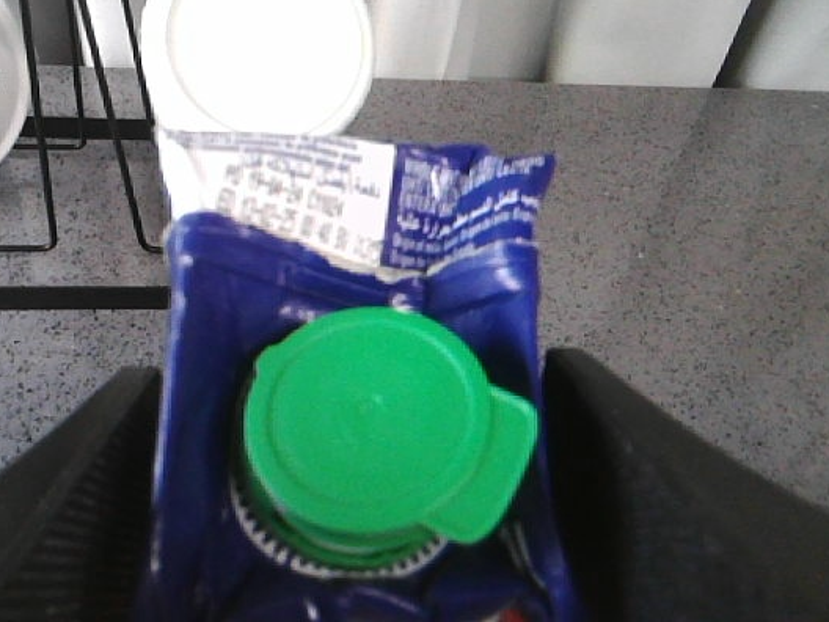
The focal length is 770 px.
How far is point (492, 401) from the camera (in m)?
0.090
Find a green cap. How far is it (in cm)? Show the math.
Position in the image: (380, 437)
Endpoints: (247, 461), (524, 400)
Span in pixels = sqrt((524 - 247)^2 + (461 - 400)^2) = 284 px
Actual span ≈ 3.3 cm
Depth = focal length * actual span / span in pixels = 770 * 3.3 / 284 = 8.9 cm
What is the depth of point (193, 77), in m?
0.239
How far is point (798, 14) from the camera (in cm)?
48.1
